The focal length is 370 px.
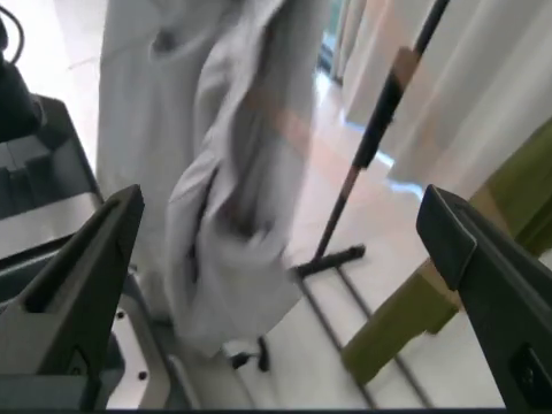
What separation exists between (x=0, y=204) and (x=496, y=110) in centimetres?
133.6

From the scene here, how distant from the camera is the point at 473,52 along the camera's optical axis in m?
1.22

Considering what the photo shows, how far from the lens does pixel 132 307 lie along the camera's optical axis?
1.157 ft

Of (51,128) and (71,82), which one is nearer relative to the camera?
(51,128)

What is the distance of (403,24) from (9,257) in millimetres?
1527

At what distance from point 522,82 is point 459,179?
381 mm

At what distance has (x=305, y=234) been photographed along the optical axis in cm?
135.1

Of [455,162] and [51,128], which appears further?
[455,162]

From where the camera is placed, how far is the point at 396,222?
4.812 ft

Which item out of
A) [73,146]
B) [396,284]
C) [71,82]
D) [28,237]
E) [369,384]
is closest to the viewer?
[28,237]

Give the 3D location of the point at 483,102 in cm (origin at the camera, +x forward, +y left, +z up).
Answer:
(125.5, -68.4, 34.5)

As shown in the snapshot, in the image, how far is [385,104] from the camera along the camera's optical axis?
0.78 m

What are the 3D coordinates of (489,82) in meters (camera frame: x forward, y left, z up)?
(1.221, -0.685, 0.402)

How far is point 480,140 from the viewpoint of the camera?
4.208ft

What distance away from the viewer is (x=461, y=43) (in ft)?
4.05

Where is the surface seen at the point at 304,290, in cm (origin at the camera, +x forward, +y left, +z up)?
(119.0, -8.7, -26.6)

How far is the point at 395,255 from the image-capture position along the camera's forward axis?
53.43 inches

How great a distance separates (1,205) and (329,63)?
1.88 meters

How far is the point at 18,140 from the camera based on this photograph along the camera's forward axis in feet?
1.43

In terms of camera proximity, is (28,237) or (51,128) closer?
(28,237)

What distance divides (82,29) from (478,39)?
6.442 ft

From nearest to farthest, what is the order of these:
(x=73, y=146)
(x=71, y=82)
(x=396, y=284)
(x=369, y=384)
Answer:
(x=73, y=146) → (x=369, y=384) → (x=396, y=284) → (x=71, y=82)

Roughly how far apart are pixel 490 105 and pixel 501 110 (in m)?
0.05
